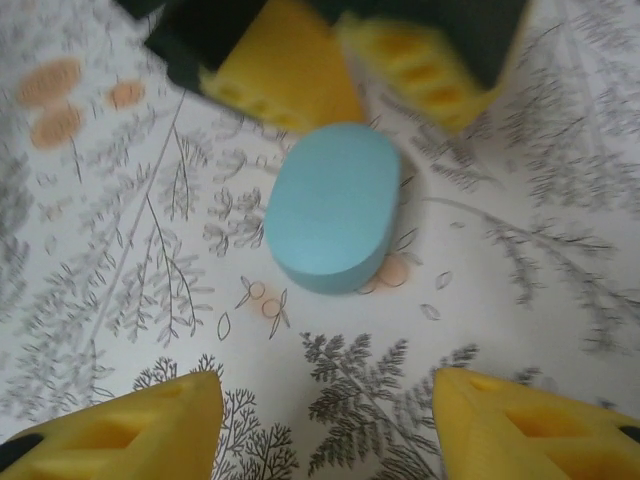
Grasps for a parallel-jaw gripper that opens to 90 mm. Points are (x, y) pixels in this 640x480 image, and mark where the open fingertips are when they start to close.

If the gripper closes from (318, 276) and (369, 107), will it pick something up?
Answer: No

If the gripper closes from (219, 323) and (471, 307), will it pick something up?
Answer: No

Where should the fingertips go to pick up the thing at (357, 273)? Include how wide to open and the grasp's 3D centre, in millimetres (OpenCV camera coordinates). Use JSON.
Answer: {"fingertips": [[256, 209], [429, 231]], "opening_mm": 63, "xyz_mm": [6, -7, 140]}

